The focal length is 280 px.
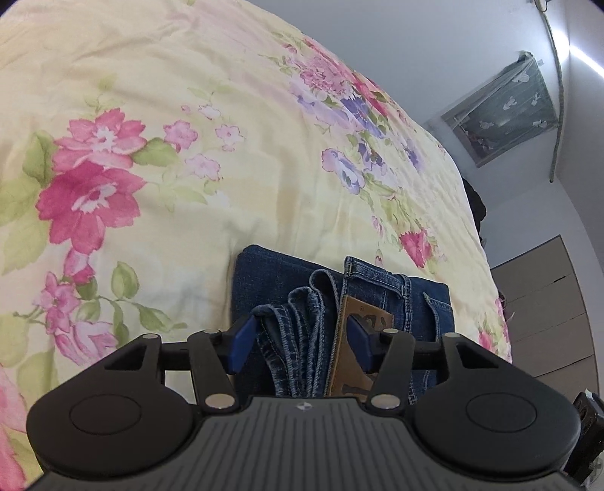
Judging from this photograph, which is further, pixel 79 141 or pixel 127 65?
pixel 127 65

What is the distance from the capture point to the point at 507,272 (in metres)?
2.386

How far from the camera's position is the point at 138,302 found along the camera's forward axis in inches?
5.66

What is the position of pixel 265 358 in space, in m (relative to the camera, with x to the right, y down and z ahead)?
(-0.022, 0.064, 0.162)

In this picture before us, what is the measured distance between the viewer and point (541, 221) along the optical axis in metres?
2.179

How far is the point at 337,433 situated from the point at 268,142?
27.6 cm

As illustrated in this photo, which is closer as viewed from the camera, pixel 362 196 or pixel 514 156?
pixel 362 196

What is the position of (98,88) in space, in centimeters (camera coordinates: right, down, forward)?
(-17.8, -14.3, 16.4)

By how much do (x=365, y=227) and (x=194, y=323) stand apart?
227 millimetres

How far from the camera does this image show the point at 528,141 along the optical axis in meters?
1.855

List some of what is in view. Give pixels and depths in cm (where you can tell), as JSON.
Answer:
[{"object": "curtained window", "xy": [506, 113]}, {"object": "stacked denim layers", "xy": [272, 272], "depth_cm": 20.6}]

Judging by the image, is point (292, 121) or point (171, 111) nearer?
point (171, 111)

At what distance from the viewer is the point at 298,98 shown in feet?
1.181

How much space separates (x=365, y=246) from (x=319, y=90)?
28.8 cm

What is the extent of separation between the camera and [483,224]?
272.1 cm

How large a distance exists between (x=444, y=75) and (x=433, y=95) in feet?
0.614

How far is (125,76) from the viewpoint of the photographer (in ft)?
0.611

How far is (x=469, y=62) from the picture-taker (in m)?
1.361
